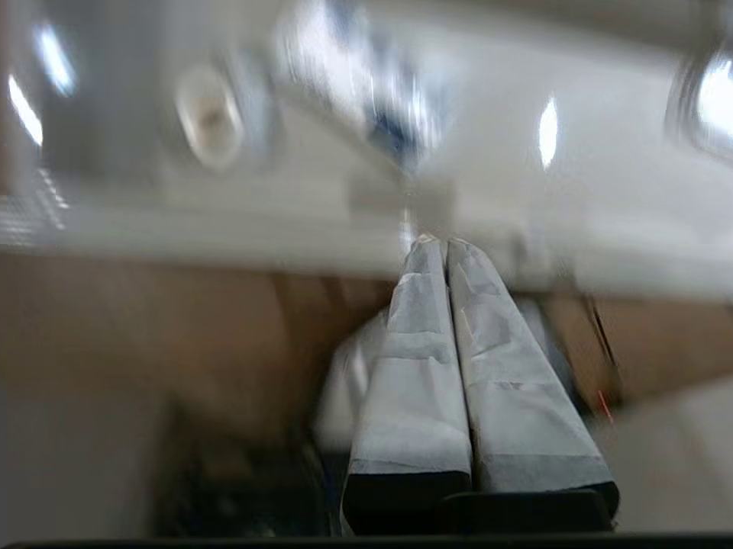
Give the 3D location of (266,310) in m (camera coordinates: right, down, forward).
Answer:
(-0.201, 0.074, 1.018)

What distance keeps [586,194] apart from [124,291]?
0.82 meters

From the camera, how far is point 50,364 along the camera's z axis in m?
0.96

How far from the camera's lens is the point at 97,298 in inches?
37.48

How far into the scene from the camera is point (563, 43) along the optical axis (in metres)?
0.61

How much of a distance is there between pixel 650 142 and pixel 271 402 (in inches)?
32.12

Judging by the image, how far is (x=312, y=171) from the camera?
0.59m

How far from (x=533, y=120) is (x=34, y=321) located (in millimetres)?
917

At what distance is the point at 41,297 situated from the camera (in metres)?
0.93

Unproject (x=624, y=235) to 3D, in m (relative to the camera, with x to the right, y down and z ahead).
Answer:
(0.372, -0.056, 0.695)

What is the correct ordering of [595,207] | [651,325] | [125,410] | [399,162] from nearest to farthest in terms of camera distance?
[399,162] < [595,207] < [125,410] < [651,325]

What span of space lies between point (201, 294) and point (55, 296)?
249mm

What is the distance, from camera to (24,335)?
941 millimetres

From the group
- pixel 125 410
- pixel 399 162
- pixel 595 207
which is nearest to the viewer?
pixel 399 162

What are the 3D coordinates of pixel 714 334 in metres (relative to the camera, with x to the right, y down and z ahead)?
(0.949, 0.164, 1.293)

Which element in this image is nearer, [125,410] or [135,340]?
[125,410]

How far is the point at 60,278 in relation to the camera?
0.93m

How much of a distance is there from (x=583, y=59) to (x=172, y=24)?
1.586 feet

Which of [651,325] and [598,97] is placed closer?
[598,97]

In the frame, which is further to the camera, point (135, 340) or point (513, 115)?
point (135, 340)

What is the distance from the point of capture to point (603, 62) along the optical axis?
626 millimetres

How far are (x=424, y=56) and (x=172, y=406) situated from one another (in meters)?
0.78

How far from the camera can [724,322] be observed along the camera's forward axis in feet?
4.23
